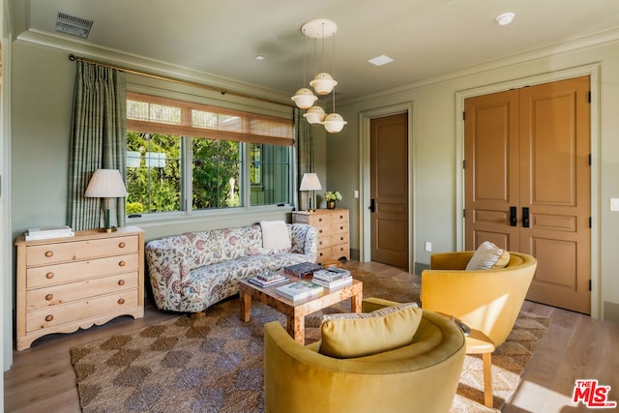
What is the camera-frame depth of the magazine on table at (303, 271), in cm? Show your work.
Edge pixels: (285, 273), (321, 265)
Physical span across the line of sight: about 34.2 cm
Apparent span = sqrt((321 - 285)^2 + (273 - 265)^2) = 37 px
Focal length: about 330 px
Depth = focal length * physical span / apparent span = 330 * 34.2 / 37 = 305.0 cm
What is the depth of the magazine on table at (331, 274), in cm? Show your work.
Edge pixels: (313, 278), (348, 271)
Physical span across the line of sight: about 31.0 cm
Apparent span = sqrt((348 - 313)^2 + (278 - 271)^2) = 36 px
Depth = focal length * physical span / apparent span = 330 * 31.0 / 36 = 284.2 cm
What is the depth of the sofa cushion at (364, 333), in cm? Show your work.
Edge pixels: (320, 339), (420, 323)
Physical span across the line of sight: about 38.1 cm
Apparent span = sqrt((420 - 320)^2 + (339 - 323)^2) = 101 px
Depth = focal length * physical span / apparent span = 330 * 38.1 / 101 = 124.5 cm
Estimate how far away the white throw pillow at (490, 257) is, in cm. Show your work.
Edge pixels: (467, 263), (509, 261)
Physical span across the line of sight: about 31.8 cm
Apparent span = sqrt((509 - 467)^2 + (263 - 261)^2) = 42 px
Depth = focal length * physical span / apparent span = 330 * 31.8 / 42 = 249.9 cm
